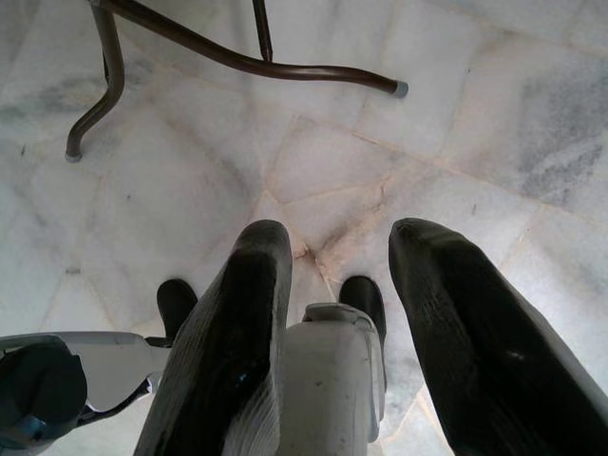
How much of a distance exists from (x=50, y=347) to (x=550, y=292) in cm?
66.0

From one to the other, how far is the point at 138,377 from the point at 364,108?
53.2cm

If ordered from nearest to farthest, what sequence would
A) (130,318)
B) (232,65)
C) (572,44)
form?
(232,65) < (572,44) < (130,318)

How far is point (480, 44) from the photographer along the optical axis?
0.64 metres

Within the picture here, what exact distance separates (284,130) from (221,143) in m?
0.12

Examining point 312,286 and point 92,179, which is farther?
point 92,179

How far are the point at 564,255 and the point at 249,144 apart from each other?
0.55 m

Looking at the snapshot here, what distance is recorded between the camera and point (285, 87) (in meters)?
0.70

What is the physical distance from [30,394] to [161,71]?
625 mm

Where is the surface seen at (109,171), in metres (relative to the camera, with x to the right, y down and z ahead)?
(-0.387, -0.109, 0.756)

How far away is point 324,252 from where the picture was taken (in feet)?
2.16

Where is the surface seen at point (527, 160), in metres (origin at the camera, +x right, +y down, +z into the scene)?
(0.357, -0.107, 0.611)

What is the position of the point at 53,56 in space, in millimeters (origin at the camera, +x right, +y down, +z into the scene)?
(-545, -369, 825)

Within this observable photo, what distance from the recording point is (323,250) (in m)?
0.66

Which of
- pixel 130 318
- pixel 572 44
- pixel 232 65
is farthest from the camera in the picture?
pixel 130 318

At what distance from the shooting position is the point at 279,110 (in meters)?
0.70

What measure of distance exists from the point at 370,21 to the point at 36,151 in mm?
721

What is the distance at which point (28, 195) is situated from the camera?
0.79 meters

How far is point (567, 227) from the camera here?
0.59 metres

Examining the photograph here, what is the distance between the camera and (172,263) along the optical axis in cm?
71.3

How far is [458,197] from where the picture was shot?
624 mm

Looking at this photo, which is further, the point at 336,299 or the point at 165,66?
the point at 165,66
